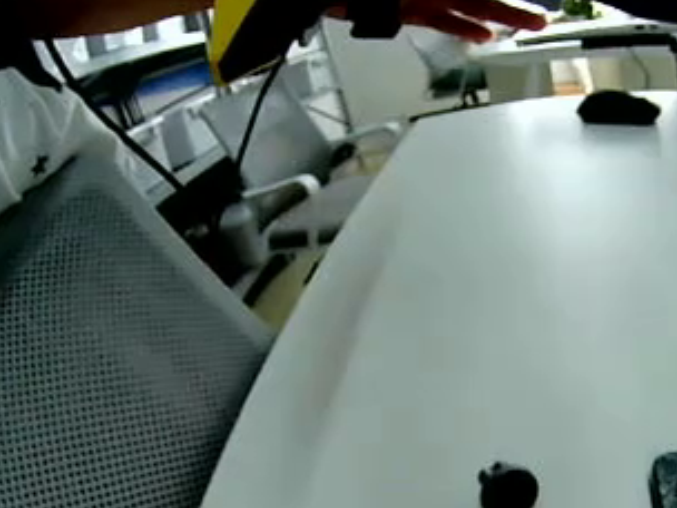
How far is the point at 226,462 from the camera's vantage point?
7.57 inches

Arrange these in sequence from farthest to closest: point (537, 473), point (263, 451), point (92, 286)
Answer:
point (92, 286) → point (263, 451) → point (537, 473)

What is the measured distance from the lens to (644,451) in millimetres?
118

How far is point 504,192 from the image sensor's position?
0.34m

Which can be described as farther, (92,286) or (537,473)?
(92,286)

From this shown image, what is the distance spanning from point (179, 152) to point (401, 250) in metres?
1.66

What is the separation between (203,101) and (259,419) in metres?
1.86

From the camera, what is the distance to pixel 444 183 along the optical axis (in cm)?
39.9

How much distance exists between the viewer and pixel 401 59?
3.88m

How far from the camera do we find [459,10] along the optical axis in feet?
0.73

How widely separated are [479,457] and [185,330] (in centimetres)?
16.9

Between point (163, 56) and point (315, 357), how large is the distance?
2022 mm

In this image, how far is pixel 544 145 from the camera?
42.3 centimetres

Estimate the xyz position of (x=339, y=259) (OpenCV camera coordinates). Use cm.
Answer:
(0.1, 0.4, 33.1)

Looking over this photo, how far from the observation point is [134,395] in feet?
0.69

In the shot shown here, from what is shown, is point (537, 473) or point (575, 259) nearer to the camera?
point (537, 473)

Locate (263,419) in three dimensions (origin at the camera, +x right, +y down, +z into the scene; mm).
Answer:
(-37, 73, 207)

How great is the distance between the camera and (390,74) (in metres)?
4.00

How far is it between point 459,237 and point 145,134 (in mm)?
1550

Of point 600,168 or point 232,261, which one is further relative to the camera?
point 232,261

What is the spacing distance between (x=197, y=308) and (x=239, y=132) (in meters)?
1.38

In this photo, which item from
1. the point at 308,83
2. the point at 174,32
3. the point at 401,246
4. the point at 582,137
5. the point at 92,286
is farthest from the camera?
the point at 308,83

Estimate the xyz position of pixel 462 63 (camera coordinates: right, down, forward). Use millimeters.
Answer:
(724, -1304, 2925)
